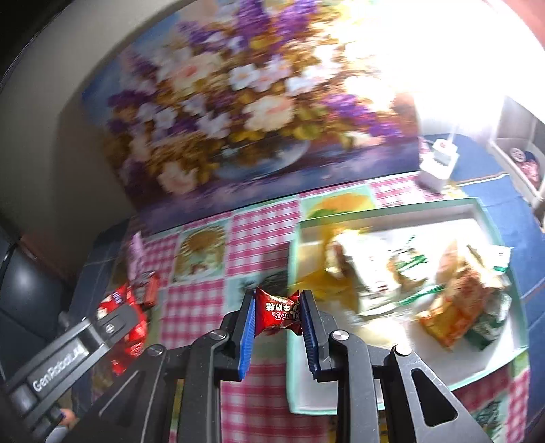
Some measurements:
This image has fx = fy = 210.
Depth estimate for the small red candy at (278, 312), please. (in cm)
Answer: It's 11.3cm away.
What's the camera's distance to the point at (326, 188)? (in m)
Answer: Approximately 0.342m.
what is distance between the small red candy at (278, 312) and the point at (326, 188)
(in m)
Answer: 0.275m
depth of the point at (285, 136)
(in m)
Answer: The camera is 0.293m from the point at (285, 136).
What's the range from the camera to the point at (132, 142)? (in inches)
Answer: About 11.7in from the camera.
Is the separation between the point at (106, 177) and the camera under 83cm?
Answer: yes
